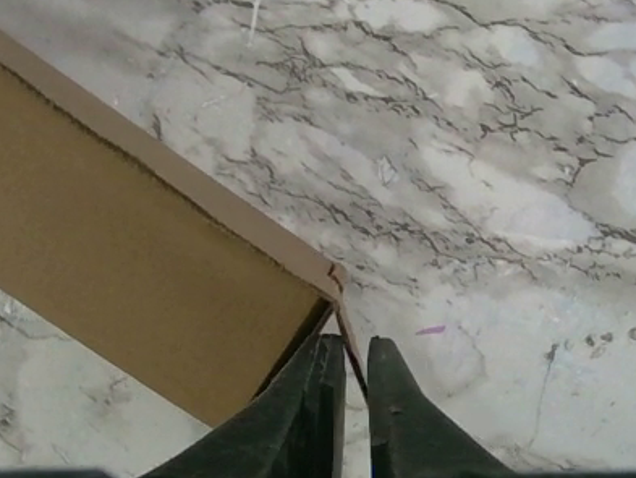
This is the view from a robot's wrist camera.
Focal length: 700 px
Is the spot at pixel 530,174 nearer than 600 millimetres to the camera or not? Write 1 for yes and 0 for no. 1
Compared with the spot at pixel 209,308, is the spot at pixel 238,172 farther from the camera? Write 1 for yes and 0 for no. 1
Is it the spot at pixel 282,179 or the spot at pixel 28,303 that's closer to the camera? the spot at pixel 28,303
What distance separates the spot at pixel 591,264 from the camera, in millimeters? 274 millimetres
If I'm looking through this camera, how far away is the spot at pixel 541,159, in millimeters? 275 millimetres
